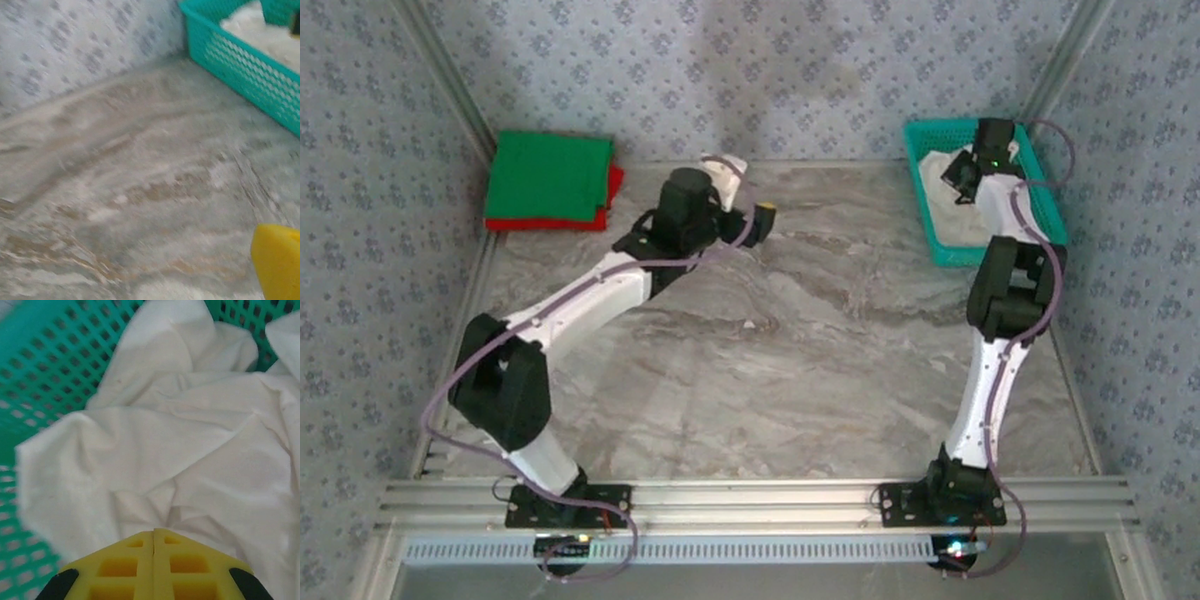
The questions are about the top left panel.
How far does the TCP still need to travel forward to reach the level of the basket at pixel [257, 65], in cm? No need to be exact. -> The basket at pixel [257, 65] is 36cm ahead.
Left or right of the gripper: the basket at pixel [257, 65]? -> Right.
